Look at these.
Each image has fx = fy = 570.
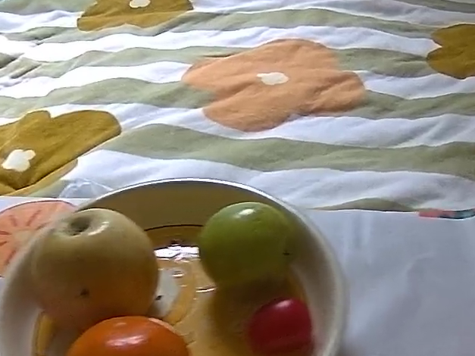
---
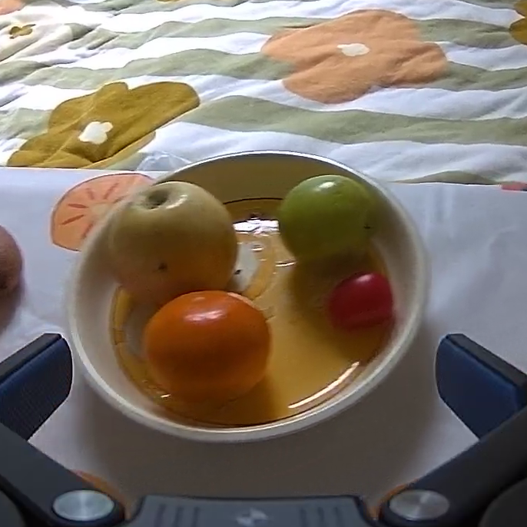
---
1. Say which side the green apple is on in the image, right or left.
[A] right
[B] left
B
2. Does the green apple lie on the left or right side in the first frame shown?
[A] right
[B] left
B
